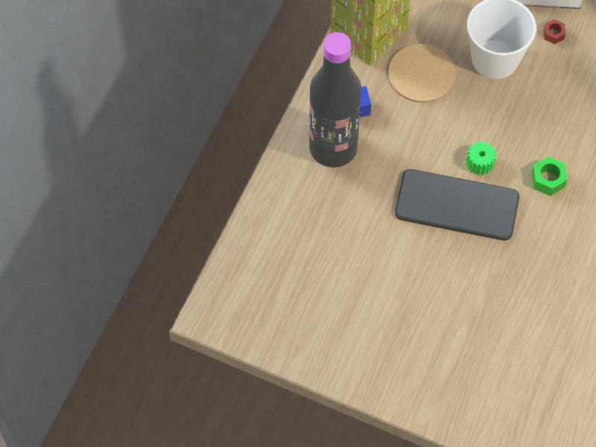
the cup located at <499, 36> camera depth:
2.09 m.
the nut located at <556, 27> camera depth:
2.10 m.
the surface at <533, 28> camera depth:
2.02 m.
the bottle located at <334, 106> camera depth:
1.89 m.
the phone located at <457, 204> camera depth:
1.98 m.
